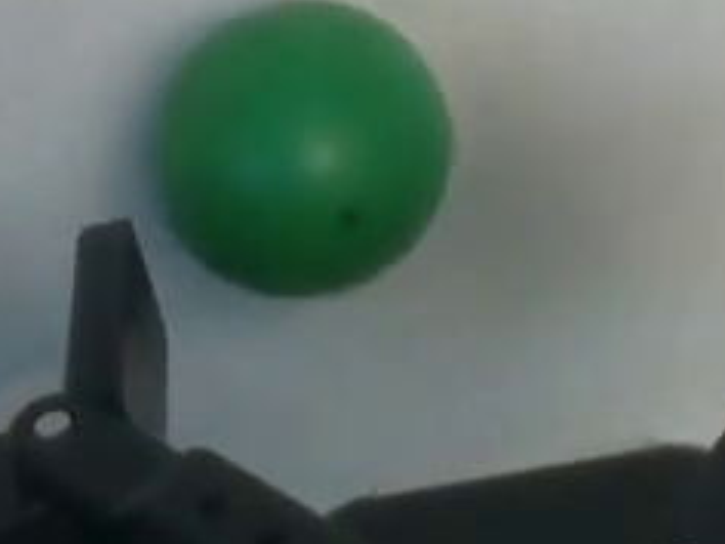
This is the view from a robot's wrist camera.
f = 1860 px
Prompt: For a 10 cm opening, is the ball narrow enough? Reply YES or NO.
Response: YES

Prompt: What's the camera depth reading for the ball? Answer in cm.
Response: 26 cm

